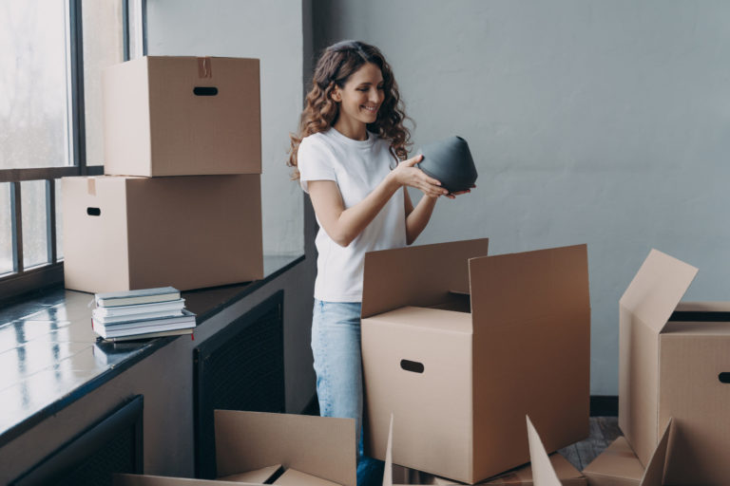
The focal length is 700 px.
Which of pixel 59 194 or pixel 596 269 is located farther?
pixel 596 269

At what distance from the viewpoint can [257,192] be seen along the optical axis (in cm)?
204

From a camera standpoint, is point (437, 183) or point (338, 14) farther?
point (338, 14)

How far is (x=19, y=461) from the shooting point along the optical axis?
103 cm

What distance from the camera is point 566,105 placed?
9.42 feet

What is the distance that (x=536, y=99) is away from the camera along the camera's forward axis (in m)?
2.88

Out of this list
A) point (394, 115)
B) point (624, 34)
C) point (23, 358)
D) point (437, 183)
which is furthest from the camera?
point (624, 34)

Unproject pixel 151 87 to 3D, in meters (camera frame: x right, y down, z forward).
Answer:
(-0.53, -0.38, 1.73)

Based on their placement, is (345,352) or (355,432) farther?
(345,352)

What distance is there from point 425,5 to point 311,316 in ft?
4.48

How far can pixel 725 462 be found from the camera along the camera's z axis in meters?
1.37

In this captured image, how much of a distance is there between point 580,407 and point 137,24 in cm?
207

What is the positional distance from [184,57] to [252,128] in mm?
263

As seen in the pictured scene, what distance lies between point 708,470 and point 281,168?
1808 millimetres

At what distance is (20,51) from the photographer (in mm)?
1891

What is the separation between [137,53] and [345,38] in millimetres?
841

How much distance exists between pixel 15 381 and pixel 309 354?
5.90ft

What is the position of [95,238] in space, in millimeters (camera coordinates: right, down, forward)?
(-694, -11, 1809)

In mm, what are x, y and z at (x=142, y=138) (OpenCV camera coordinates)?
(-560, -264, 1766)

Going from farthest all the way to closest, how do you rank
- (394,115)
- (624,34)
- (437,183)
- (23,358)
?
1. (624,34)
2. (394,115)
3. (437,183)
4. (23,358)

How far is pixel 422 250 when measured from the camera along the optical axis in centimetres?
158

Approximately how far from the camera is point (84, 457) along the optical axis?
120 cm

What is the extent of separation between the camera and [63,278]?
2061mm
